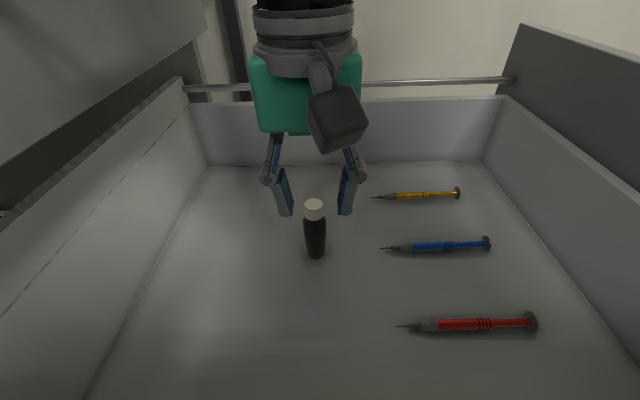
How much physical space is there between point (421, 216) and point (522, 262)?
4.53 inches

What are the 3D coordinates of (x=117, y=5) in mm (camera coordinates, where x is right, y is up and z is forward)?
(-149, 143, 216)

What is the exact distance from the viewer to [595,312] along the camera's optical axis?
0.882 feet

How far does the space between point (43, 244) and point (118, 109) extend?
316 mm

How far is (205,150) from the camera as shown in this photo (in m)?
0.456

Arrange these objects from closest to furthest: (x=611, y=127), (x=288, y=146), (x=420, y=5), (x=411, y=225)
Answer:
1. (x=611, y=127)
2. (x=411, y=225)
3. (x=288, y=146)
4. (x=420, y=5)

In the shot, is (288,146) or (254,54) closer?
(254,54)

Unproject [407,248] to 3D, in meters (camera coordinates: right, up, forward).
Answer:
(0.096, -0.053, 0.324)

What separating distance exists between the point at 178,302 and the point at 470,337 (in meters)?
0.272

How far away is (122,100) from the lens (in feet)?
1.418

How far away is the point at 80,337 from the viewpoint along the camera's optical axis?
22.6cm

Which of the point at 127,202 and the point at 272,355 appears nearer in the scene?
the point at 272,355

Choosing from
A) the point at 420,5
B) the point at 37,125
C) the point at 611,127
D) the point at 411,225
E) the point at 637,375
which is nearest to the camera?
the point at 37,125

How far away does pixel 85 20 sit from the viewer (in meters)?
0.186

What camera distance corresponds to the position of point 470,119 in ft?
1.387

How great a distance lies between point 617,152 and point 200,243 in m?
0.423

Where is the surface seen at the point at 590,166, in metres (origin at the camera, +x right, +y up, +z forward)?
(0.250, 0.031, 0.272)

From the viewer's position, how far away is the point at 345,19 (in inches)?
6.70

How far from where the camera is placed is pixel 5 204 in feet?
1.842

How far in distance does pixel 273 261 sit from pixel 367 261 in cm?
10.3

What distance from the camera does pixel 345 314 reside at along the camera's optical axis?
0.900 feet

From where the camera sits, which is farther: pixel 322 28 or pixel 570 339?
pixel 570 339

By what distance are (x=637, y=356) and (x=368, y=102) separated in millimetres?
363
